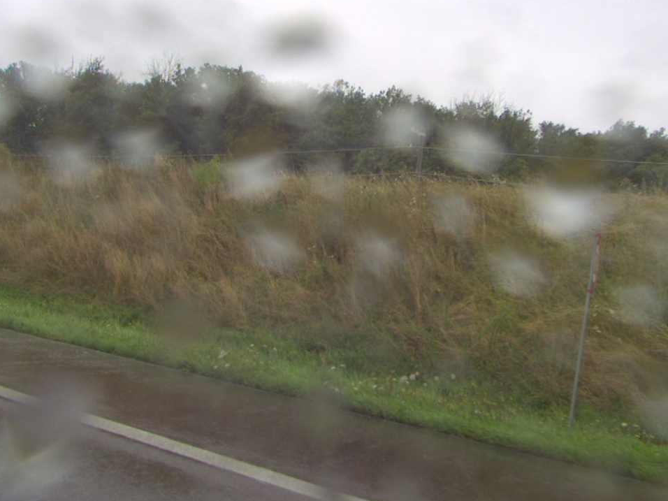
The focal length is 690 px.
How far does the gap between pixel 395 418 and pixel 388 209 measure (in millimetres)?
9282

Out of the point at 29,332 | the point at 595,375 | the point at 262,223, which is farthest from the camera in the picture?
the point at 262,223

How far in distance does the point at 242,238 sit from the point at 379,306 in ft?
14.2

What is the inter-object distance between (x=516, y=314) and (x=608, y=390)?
220 centimetres

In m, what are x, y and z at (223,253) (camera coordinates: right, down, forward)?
(-2.72, 0.08, 16.89)

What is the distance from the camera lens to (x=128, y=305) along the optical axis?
16.0m

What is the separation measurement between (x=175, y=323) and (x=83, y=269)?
4.46 meters

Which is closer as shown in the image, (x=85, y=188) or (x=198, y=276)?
(x=198, y=276)

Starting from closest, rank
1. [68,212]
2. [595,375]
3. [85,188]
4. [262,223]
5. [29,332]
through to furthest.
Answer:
[595,375], [29,332], [262,223], [68,212], [85,188]

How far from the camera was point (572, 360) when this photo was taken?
456 inches

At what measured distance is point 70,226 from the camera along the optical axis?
1967 centimetres

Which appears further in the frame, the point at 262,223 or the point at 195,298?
the point at 262,223

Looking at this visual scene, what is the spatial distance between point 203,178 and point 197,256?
170 inches

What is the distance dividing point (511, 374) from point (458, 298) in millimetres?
2629

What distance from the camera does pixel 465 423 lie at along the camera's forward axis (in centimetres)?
848

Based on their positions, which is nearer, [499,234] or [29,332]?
[29,332]

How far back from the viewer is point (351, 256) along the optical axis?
49.1 ft

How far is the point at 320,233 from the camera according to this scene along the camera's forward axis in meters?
16.6

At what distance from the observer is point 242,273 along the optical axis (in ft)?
52.5

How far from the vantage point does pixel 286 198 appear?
18411 millimetres

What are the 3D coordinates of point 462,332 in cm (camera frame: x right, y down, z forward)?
(233, 143, 1257)

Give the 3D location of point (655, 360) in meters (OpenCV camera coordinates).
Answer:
(5.06, 1.68, 11.05)

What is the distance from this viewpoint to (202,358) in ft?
35.3
